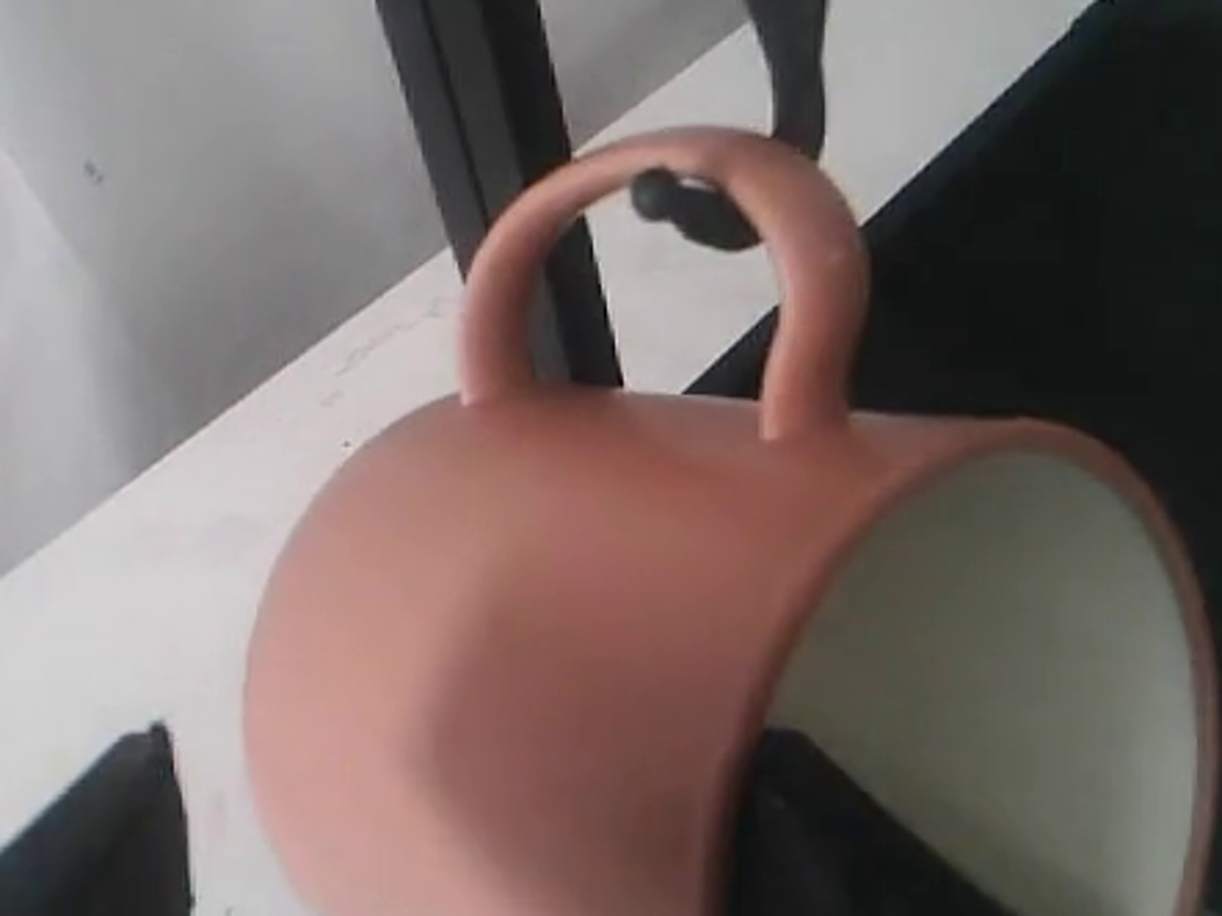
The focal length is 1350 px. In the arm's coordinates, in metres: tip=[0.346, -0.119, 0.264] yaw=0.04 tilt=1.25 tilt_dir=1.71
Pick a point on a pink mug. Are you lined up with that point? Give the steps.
Pink mug: at (611, 691)
Spot straight below the gripper: (480, 876)
Gap right in the picture ~ 0.016 m
Gap up in the picture ~ 0.007 m
Picture right, in the arm's axes = (cos(yaw), sin(yaw)) = (cos(0.04), sin(0.04)) = (0.999, 0.040)
Picture up, in the arm's axes = (-sin(yaw), cos(yaw)) = (-0.040, 0.999)
Move = gap right * picture right + gap up * picture up = 0.016 * (0.999, 0.040) + 0.007 * (-0.040, 0.999) = (0.016, 0.008) m
Target = tip + move = (0.346, -0.119) + (0.016, 0.008) = (0.362, -0.111) m
Distance to move = sqrt(0.016**2 + 0.008**2) = 0.018 m
Lined up (within 0.02 m)? 0.018 < 0.02, so yes
